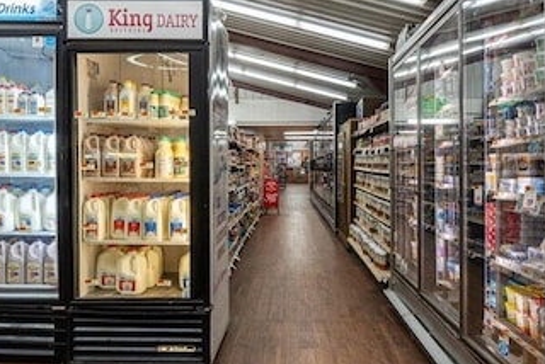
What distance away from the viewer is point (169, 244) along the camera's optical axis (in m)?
3.99

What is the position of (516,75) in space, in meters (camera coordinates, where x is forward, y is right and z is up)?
(2.76, 1.27, 0.56)

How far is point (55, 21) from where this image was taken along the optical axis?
3701 millimetres

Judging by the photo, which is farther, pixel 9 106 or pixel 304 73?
pixel 304 73

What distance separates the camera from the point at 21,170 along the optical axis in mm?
4054

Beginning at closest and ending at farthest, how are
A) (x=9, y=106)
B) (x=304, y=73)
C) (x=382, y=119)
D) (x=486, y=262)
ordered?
1. (x=486, y=262)
2. (x=9, y=106)
3. (x=382, y=119)
4. (x=304, y=73)

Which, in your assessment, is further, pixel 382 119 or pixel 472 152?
pixel 382 119

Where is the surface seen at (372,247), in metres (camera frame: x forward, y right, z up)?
(7.11, 1.31, -0.84)

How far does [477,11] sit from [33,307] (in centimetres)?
350

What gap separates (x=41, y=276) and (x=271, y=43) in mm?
8344

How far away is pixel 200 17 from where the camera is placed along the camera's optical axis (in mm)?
3622

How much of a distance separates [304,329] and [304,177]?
32.7m

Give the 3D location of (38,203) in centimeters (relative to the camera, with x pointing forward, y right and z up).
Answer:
(412, -169, -15)

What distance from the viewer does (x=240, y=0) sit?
8.81 m

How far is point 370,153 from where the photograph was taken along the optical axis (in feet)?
26.7

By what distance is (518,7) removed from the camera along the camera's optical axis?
296 centimetres

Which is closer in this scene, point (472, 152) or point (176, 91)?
point (472, 152)

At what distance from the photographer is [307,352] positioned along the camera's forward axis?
4188 mm

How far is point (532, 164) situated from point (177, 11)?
239cm

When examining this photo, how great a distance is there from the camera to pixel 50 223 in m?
4.12

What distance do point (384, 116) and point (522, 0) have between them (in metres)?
3.87

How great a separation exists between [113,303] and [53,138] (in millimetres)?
1279

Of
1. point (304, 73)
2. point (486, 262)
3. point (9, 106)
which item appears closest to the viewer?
point (486, 262)
